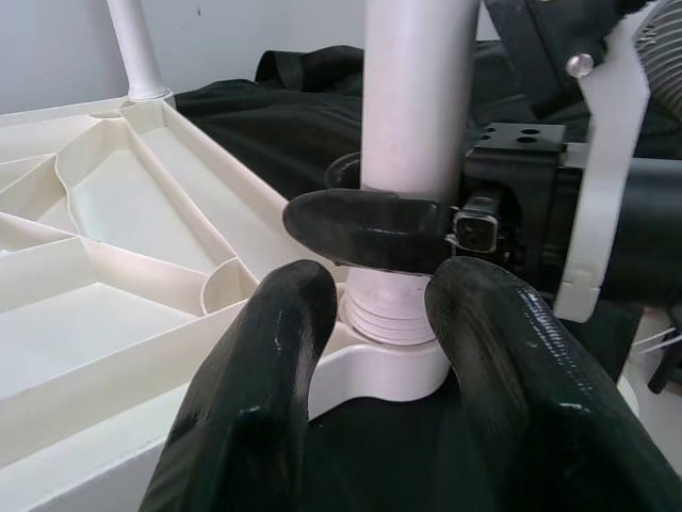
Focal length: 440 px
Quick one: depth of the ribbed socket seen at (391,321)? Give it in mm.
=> Approximately 141 millimeters
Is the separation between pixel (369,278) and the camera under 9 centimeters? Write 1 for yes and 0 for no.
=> 0
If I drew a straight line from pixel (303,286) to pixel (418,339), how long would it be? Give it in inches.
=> Approximately 2.7 inches
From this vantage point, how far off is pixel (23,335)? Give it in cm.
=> Approximately 17.6 centimeters
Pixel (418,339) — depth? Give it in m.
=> Approximately 0.144 meters
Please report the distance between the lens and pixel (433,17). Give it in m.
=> Approximately 0.104 meters
